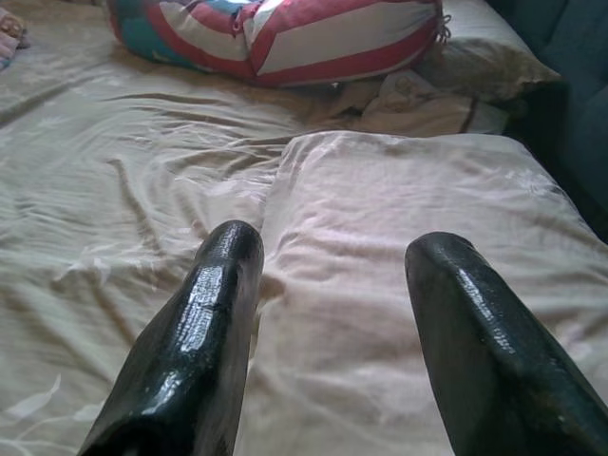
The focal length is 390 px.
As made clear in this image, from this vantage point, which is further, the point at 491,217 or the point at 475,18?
the point at 475,18

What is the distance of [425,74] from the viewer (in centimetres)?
79.1

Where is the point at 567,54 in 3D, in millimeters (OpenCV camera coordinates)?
(529, -355, 767)

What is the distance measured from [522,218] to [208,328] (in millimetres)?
458

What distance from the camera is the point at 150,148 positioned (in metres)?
0.701

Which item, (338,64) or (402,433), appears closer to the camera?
(402,433)

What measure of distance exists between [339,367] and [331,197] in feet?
0.785

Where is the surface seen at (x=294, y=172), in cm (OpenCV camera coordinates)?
(-2.0, -8.5, 57.8)

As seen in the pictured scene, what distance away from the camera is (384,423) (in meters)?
0.256

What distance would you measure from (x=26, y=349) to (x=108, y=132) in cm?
47.8

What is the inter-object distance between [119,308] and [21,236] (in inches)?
7.90

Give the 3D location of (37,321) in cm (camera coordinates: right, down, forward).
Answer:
(-28.8, 9.9, 40.1)

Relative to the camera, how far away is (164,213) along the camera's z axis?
558 mm

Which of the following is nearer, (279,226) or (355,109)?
(279,226)

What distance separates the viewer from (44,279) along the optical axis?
44.2cm

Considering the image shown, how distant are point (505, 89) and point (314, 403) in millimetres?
781

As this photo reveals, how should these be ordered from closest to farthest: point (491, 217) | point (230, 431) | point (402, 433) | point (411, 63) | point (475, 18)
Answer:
1. point (230, 431)
2. point (402, 433)
3. point (491, 217)
4. point (411, 63)
5. point (475, 18)

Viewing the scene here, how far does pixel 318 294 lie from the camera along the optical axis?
335mm

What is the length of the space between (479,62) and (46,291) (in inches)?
33.33

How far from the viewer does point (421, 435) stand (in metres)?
0.250

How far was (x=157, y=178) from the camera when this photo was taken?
24.81 inches

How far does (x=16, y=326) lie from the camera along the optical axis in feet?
1.297

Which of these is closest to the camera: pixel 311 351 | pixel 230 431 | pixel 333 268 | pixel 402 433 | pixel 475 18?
pixel 230 431
